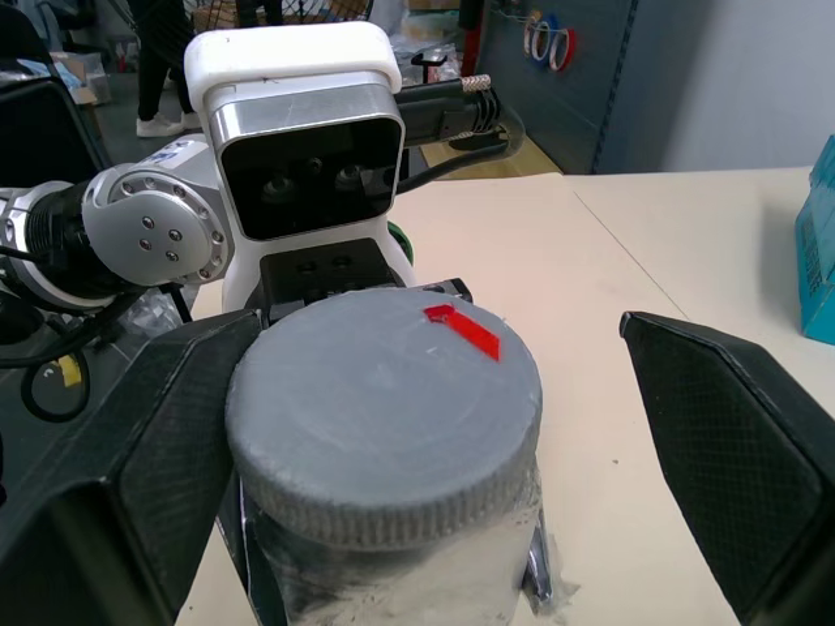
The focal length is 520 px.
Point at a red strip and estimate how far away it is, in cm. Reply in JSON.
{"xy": [441, 313], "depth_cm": 9.0}
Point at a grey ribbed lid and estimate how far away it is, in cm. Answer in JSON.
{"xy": [381, 436], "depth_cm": 7.0}
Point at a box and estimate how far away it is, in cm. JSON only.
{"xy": [810, 222], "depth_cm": 46.5}
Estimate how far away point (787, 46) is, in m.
0.841
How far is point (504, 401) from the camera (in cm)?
7.5
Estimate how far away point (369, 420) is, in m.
0.072
